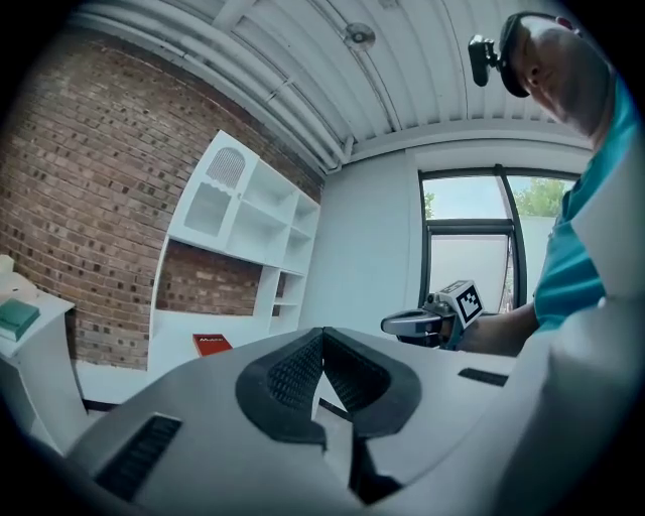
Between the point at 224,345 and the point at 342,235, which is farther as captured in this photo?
the point at 342,235

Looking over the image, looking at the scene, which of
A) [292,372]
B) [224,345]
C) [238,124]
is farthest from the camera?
[238,124]

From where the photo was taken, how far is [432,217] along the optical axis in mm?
1288

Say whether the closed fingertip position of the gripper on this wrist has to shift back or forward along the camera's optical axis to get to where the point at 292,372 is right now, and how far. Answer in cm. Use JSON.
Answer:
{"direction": "back", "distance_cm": 4.4}

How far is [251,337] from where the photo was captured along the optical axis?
90.3 centimetres

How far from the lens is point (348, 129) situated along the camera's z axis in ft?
4.736

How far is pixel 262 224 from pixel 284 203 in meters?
0.254

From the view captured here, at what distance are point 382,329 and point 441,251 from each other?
1.420 m

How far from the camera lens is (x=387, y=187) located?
1.356 meters

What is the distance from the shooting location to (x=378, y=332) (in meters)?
1.106

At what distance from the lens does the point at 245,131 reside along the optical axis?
1014 mm

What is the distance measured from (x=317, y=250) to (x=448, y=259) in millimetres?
1319

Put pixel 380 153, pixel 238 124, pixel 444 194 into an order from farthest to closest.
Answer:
pixel 380 153, pixel 444 194, pixel 238 124

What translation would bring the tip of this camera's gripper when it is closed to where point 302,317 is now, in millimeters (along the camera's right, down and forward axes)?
(-201, 600, 1441)

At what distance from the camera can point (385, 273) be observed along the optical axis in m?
1.193

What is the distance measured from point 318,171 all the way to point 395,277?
154.5 cm

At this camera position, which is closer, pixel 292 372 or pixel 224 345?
pixel 292 372

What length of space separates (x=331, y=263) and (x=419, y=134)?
161.4cm

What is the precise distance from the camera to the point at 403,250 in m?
1.149

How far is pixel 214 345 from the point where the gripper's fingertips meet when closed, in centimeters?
81.5

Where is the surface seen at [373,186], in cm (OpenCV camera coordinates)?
(54.3, -72.6, 144.9)

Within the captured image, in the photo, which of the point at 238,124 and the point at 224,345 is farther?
the point at 238,124

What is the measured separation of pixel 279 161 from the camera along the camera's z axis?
1.336m

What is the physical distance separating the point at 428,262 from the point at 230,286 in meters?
1.669

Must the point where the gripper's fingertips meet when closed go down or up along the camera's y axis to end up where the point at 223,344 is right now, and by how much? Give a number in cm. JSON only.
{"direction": "down", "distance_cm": 39.3}

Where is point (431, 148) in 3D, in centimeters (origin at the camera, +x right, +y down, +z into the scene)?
(110.5, -108.1, 112.5)

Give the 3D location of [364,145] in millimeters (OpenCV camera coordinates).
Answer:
(502, -1289, 1496)
